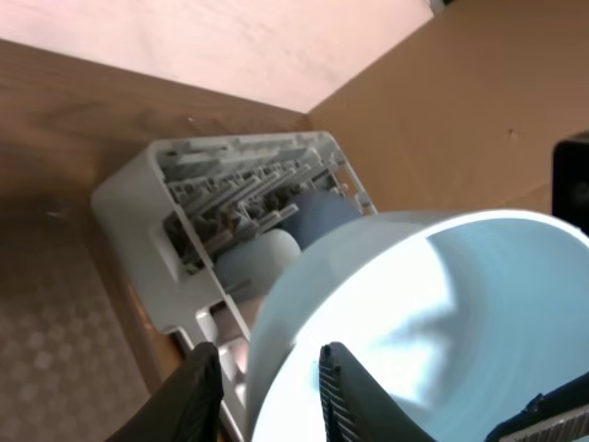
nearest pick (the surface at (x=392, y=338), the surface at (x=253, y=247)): the surface at (x=392, y=338)
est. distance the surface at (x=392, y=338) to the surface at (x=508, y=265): 1.9 inches
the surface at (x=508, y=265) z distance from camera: 5.3 inches
